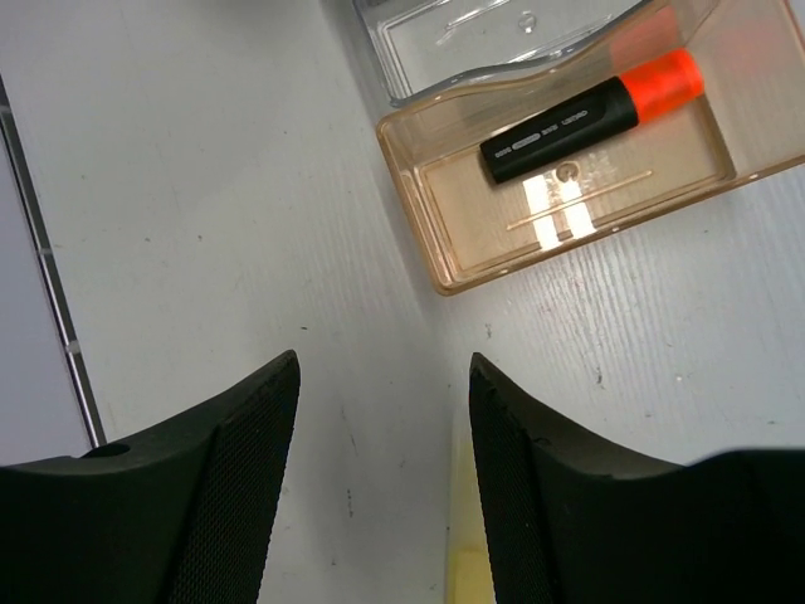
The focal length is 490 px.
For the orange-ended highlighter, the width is 2.5 centimeters.
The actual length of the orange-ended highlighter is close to 10.6 centimeters.
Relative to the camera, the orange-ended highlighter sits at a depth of 23.0 centimeters.
